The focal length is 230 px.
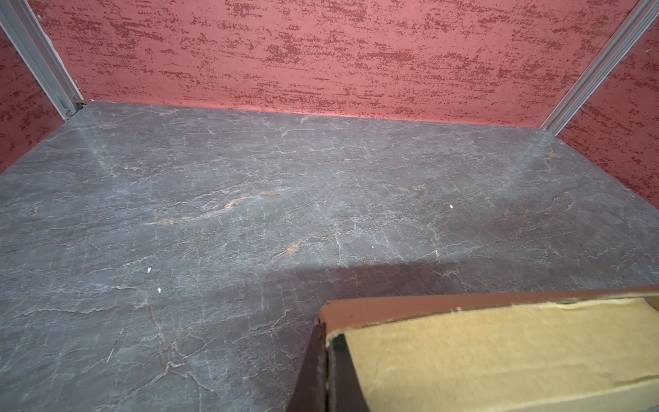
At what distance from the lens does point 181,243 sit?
0.924ft

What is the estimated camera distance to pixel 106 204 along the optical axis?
1.004ft

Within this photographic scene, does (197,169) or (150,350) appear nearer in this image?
(150,350)

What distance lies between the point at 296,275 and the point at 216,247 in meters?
0.105

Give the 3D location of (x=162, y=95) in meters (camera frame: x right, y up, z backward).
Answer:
(-0.359, 0.222, -0.507)

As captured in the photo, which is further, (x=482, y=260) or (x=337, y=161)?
(x=337, y=161)

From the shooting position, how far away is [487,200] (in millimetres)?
410

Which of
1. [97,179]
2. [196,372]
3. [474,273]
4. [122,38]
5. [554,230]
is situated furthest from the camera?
[122,38]

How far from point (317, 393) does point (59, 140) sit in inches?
21.90

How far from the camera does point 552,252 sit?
347 millimetres

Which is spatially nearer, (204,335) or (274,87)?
(204,335)

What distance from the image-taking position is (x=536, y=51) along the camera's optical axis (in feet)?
1.772

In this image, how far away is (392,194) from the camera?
390mm

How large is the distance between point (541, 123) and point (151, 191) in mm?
970

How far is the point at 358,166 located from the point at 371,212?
10.9cm

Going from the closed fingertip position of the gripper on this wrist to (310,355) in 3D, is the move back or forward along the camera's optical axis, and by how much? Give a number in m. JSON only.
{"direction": "back", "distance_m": 0.018}

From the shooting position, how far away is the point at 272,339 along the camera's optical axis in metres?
0.225

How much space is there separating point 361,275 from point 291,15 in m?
0.454

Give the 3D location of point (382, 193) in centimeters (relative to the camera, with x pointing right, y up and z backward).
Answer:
(9.4, 1.7, -38.9)

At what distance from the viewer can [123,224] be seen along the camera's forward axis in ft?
0.945

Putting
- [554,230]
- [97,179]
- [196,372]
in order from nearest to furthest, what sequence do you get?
[196,372] < [97,179] < [554,230]

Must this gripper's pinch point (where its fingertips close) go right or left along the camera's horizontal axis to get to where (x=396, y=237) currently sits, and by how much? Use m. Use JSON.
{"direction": "right", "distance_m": 0.099}

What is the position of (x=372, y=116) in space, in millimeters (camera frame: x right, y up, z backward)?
(117, 214, -602)

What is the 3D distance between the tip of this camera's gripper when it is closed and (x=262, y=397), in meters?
0.153

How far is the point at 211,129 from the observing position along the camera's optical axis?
1.476 ft

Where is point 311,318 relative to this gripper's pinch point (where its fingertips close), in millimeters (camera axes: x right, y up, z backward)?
(-15, -61, -148)

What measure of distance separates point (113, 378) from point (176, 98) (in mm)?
503
